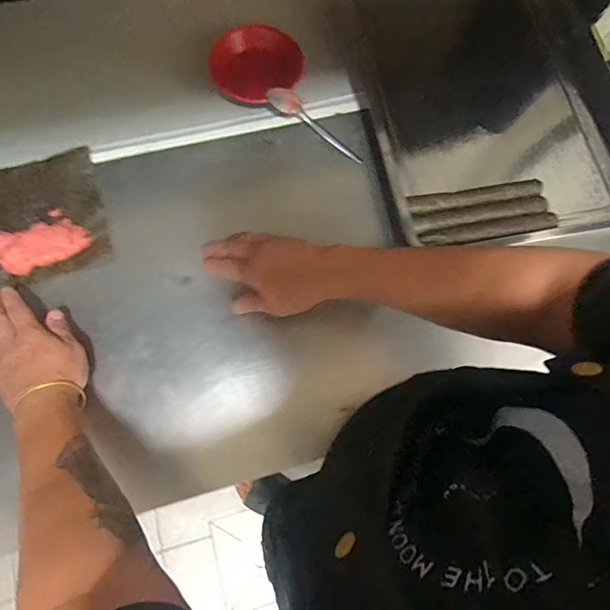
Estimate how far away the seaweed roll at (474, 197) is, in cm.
61.7
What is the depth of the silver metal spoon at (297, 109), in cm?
63.4
